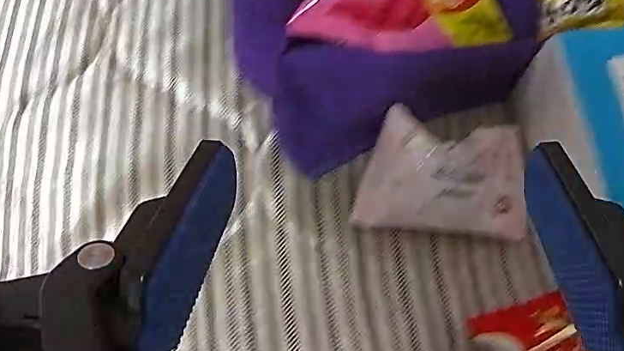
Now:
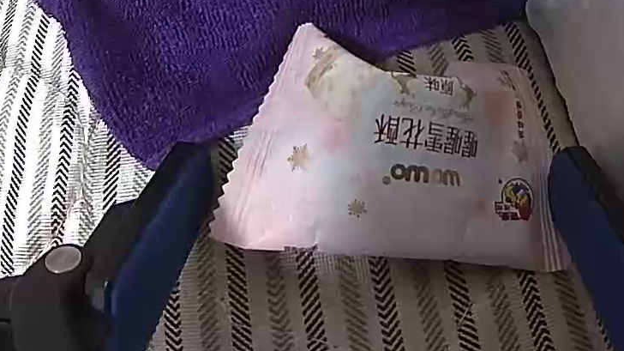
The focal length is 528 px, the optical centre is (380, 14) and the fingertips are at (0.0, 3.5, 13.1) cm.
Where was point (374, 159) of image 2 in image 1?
[433, 186]
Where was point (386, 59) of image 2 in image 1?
[432, 118]
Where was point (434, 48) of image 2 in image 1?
[462, 114]
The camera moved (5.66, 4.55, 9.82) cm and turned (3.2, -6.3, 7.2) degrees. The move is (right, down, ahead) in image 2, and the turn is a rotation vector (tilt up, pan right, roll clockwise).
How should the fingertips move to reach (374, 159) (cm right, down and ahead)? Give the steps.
In image 1: (433, 186)
Lens distortion: small
Without the rotation = (433, 186) rotated by (-3.2, 6.3, -7.2) degrees = (518, 211)
Parallax in x = 518 − 374 = 144 px
Pixels from centre = 518 − 380 = 138 px
Depth = (focal length × move right − pixels from centre × move ahead) ÷ parallax = (528 × 5.66 − 138 × 9.82) ÷ 144 = (2988.48 − 1355.16) ÷ 144 = 1633.32 ÷ 144 = 11.3 cm
Right of the camera = (x − centre x) × depth ÷ focal length = (374 − 380) × 11.3 ÷ 528 = -0.1 cm
Down from the camera = (y − centre y) × depth ÷ focal length = (159 − 14) × 11.3 ÷ 528 = 3.1 cm
From the fingertips = (right, down, depth) − fingertips = (-0.1, 3.1, 11.3) − (0.0, 3.5, 13.1) = (-0.1, -0.4, -1.8) cm
Would the fingertips close on that exact spot? yes
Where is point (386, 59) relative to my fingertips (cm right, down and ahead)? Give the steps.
In image 1: (432, 118)
Lens distortion: small
Without the rotation = (432, 118) rotated by (-3.2, 6.3, -7.2) degrees = (507, 140)
Parallax in x = 507 − 386 = 121 px
Pixels from centre = 507 − 380 = 127 px
Depth = (focal length × move right − pixels from centre × move ahead) ÷ parallax = (528 × 5.66 − 127 × 9.82) ÷ 121 = (2988.48 − 1247.14) ÷ 121 = 1741.34 ÷ 121 = 14.4 cm
Right of the camera = (x − centre x) × depth ÷ focal length = (386 − 380) × 14.4 ÷ 528 = 0.2 cm
Down from the camera = (y − centre y) × depth ÷ focal length = (59 − 14) × 14.4 ÷ 528 = 1.2 cm
From the fingertips = (right, down, depth) − fingertips = (0.2, 1.2, 14.4) − (0.0, 3.5, 13.1) = (0.2, -2.3, 1.3) cm
Would the fingertips close on that exact spot? no
